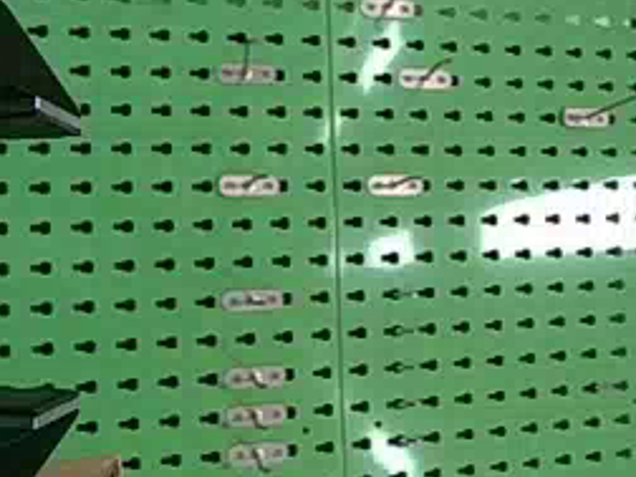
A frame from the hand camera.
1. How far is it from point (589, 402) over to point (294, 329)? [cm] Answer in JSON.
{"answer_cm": 50.0}
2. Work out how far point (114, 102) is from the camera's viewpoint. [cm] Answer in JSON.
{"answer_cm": 77.6}
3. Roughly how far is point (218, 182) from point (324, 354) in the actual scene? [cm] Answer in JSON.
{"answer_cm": 29.5}
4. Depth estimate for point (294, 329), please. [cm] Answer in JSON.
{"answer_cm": 79.4}
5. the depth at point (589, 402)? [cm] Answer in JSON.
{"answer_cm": 87.3}
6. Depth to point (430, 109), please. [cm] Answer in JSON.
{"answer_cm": 85.9}
